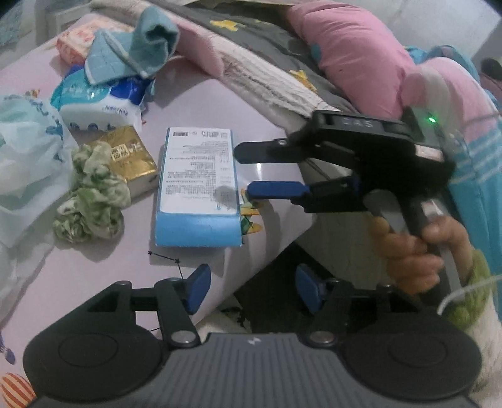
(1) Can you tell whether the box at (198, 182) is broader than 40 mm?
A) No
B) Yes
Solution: B) Yes
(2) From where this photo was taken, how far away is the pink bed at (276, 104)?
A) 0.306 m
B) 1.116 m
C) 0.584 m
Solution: A) 0.306 m
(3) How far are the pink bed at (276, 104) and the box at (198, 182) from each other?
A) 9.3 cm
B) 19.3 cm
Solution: B) 19.3 cm
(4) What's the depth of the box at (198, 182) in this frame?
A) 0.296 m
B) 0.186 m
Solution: B) 0.186 m
